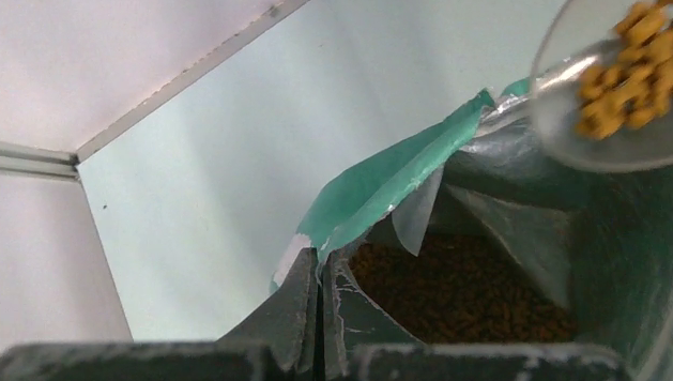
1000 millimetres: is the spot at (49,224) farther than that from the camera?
no
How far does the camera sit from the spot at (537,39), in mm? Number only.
436
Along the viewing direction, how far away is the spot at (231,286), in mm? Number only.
534
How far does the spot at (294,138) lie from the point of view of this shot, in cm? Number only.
52.0
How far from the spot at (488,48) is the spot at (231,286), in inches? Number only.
14.9
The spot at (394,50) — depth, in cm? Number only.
48.6
